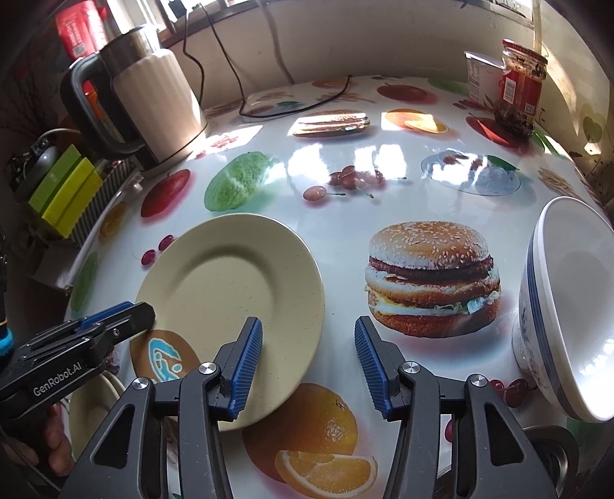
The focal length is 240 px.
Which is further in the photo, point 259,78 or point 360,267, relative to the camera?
point 259,78

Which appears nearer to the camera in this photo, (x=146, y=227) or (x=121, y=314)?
(x=121, y=314)

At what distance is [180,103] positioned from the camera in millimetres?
245

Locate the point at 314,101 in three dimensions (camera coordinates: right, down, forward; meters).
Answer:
(0.012, -0.240, 0.298)

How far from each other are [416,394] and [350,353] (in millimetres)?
61

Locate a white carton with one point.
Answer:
(479, 77)

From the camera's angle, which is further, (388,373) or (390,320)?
(390,320)

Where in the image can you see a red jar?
(517,84)

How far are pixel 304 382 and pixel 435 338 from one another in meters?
0.077

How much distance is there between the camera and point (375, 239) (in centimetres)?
15.4

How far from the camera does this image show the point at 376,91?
28.9cm

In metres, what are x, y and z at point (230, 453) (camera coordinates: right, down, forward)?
(-0.046, 0.115, 0.101)

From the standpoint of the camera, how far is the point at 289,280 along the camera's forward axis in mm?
135

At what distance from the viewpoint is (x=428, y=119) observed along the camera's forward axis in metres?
0.224

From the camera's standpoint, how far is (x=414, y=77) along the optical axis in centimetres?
31.9

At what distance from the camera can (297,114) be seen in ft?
0.923

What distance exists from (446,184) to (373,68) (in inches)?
14.59

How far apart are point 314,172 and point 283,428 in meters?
0.198

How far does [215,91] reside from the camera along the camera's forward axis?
40.0cm
